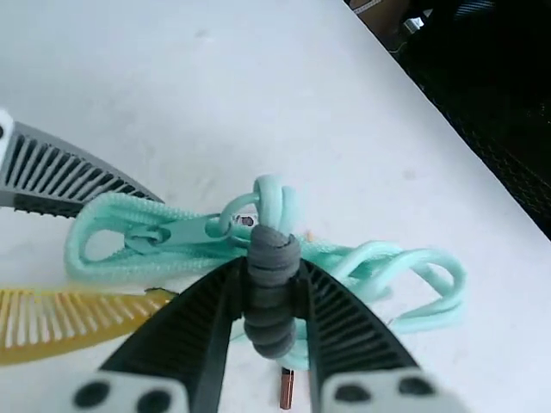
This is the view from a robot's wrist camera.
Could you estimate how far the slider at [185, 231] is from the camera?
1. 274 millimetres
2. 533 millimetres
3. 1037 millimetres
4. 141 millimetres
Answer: 4
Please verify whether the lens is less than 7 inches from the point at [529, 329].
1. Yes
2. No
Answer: 2
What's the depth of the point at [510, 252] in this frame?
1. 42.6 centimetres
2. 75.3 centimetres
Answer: 1
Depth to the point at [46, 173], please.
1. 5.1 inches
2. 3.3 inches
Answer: 1
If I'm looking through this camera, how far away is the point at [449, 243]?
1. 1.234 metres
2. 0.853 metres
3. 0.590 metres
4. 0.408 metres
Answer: 4
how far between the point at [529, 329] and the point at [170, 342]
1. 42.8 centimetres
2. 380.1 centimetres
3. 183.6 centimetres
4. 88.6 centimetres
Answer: 1
